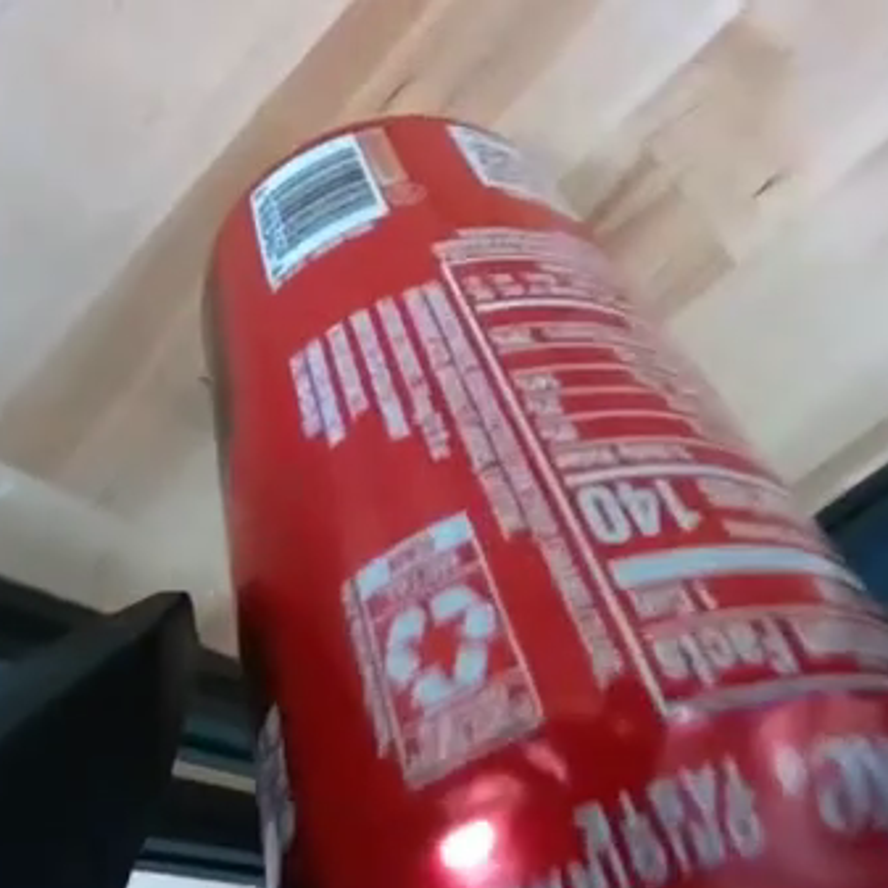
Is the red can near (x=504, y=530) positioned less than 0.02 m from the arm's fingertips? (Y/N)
N
